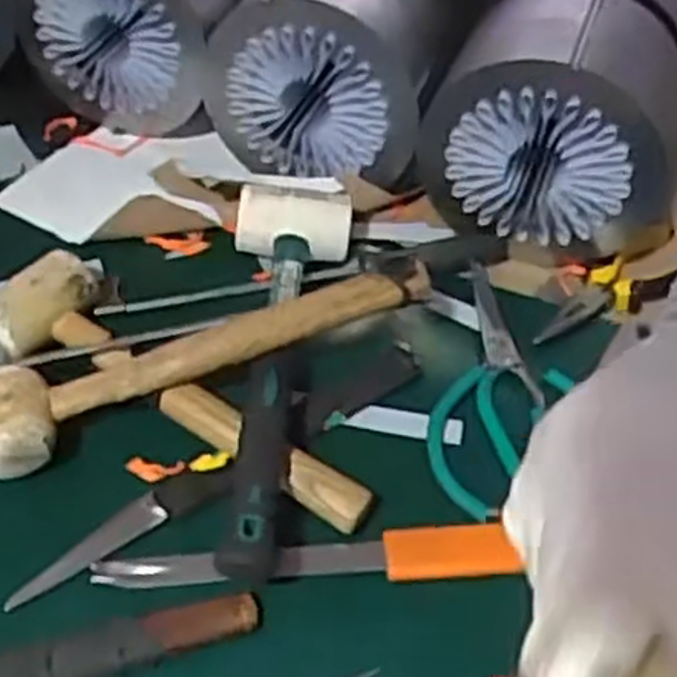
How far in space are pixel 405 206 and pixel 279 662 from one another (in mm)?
362

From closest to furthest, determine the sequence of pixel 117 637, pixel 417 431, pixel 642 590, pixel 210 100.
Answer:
pixel 642 590 < pixel 117 637 < pixel 417 431 < pixel 210 100

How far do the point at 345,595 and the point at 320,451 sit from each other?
0.089 m

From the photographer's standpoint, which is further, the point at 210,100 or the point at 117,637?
the point at 210,100

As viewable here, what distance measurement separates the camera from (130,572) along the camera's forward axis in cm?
51.1

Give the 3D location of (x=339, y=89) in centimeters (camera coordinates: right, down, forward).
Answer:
(0.1, -17.0, 65.6)

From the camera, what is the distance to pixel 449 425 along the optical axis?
585 mm

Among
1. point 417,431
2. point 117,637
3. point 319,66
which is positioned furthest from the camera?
point 319,66

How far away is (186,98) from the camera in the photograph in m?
0.728

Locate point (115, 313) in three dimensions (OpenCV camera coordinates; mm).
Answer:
(-145, -16, 625)

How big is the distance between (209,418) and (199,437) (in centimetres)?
1.2

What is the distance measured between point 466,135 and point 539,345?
5.77 inches

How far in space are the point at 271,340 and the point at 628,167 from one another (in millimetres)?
251

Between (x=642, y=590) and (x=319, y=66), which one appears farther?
(x=319, y=66)

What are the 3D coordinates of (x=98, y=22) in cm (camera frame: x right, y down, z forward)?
(-17.6, -23.2, 69.2)

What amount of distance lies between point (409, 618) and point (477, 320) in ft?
0.716

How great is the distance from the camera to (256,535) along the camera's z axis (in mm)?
475

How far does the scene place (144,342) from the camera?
571 mm

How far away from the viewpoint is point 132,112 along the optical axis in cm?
75.5

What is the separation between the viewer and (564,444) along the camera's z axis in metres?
0.238

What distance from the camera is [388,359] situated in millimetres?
613

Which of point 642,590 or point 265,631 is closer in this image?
point 642,590

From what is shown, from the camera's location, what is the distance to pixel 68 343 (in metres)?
0.576
